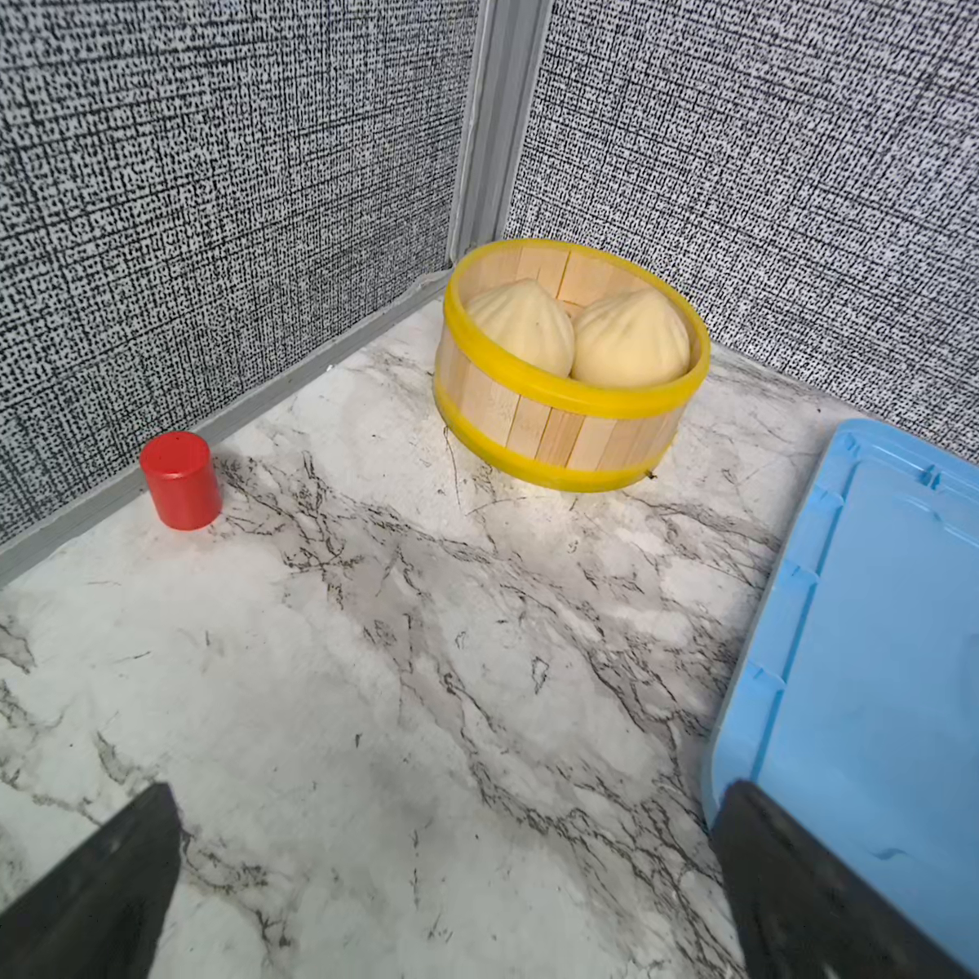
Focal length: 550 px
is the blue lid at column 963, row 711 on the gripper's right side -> Yes
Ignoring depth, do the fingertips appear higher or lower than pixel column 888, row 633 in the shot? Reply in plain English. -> The fingertips are lower in the shot.
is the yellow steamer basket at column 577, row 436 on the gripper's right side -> Yes
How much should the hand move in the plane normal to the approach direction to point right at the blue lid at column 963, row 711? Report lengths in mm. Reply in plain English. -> In the end effector's frame, pointing the fingers straight at the blue lid at column 963, row 711 calls for a shift of 248 mm to the right and 112 mm down.
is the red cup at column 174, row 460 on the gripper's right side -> No
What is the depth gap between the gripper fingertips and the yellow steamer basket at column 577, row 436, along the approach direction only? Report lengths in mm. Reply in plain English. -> Only counting the approach direction, the yellow steamer basket at column 577, row 436 is forward of the fingertip plane by 218 mm.
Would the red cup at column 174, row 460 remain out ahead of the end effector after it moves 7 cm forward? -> Yes
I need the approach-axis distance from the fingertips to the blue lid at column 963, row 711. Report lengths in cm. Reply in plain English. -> Measured along the approach axis, the fingertips are short of the blue lid at column 963, row 711 by 12.6 cm.
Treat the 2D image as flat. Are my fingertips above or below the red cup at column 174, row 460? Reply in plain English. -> In the 2D image, the fingertips are below the red cup at column 174, row 460.
